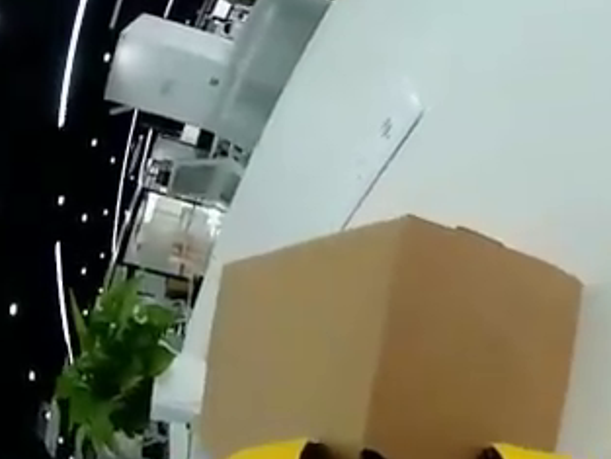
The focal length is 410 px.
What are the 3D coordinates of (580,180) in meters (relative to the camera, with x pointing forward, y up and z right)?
(0.154, 0.025, 0.121)

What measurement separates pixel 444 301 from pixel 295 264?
8.3cm

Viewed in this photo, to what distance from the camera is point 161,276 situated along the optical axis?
510.6 cm

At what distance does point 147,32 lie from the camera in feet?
14.306

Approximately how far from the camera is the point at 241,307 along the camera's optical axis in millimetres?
255

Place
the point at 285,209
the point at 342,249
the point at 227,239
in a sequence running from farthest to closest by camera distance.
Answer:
the point at 227,239 → the point at 285,209 → the point at 342,249

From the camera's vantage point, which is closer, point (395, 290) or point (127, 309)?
point (395, 290)

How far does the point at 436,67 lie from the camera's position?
0.303m

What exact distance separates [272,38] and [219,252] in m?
0.562

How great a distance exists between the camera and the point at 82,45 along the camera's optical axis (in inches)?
165.75

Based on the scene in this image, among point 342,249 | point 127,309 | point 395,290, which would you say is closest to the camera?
point 395,290

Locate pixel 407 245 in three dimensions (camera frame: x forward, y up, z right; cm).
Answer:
(10.8, -0.4, 2.7)

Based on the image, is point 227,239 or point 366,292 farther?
point 227,239

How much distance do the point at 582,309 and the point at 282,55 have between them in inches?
35.86

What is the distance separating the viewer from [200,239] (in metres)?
5.257

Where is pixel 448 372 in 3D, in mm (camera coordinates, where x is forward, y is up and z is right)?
(105, -40, 39)

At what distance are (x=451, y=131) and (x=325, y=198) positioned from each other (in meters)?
0.203

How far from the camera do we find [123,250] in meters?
5.340

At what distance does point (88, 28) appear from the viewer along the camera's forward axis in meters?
4.157

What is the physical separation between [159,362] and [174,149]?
16.305ft

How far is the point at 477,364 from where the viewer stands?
10.8cm

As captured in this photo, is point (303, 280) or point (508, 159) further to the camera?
point (508, 159)
